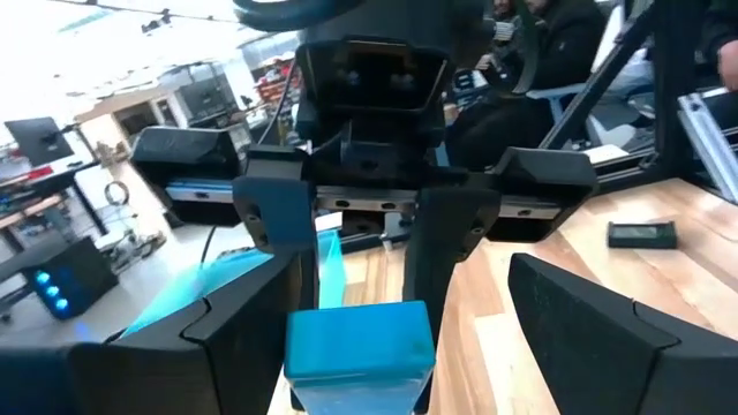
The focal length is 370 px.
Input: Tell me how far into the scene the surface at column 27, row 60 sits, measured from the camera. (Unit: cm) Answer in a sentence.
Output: The depth of the surface at column 27, row 60 is 303.7 centimeters.
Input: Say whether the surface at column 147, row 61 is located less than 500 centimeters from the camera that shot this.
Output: yes
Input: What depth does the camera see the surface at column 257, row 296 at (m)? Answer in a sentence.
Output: Seen from the camera, the surface at column 257, row 296 lies at a depth of 0.077 meters.
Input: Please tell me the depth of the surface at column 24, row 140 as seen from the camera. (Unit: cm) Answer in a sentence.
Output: The z-distance from the camera to the surface at column 24, row 140 is 292.8 centimeters.
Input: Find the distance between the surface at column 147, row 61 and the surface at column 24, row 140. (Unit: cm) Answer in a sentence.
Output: The surface at column 24, row 140 lies at a distance from the surface at column 147, row 61 of about 117.1 centimeters.
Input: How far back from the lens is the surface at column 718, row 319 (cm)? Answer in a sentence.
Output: From the lens, the surface at column 718, row 319 is about 29.8 centimeters away.
